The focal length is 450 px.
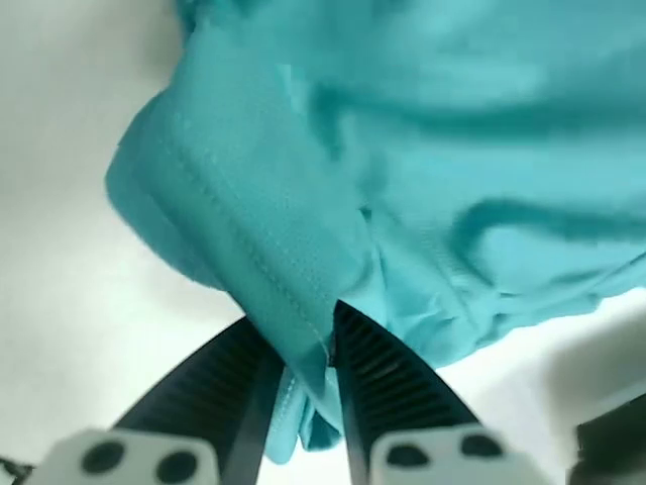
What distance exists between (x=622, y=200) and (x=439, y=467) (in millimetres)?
139

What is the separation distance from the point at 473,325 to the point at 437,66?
0.095 meters

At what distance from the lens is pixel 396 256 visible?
6.45 inches

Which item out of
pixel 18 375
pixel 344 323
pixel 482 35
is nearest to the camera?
pixel 344 323

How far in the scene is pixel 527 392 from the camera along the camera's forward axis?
196 millimetres

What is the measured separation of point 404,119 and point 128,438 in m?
0.121

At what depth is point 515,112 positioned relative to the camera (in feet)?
0.506

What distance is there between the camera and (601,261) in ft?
0.556

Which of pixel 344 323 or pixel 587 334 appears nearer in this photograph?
pixel 344 323

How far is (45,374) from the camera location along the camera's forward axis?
0.175 meters

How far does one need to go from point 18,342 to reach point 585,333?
8.75 inches

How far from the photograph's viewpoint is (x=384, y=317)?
16.8 cm

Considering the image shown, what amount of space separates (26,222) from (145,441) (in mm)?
117

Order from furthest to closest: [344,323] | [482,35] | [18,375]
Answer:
[18,375] → [482,35] → [344,323]

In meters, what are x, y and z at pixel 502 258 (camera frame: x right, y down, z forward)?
(0.061, 0.006, 0.166)

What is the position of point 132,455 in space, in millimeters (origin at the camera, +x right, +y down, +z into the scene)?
(-31, 33, 70)

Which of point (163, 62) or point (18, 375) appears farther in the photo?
point (18, 375)

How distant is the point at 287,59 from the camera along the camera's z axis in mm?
144

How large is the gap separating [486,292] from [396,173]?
0.057 meters

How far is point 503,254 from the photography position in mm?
165

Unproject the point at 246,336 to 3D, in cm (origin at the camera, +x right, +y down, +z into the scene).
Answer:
(-2.1, 2.3, 11.0)

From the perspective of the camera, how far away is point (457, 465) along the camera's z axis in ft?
0.230

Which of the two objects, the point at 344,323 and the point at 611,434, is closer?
the point at 344,323
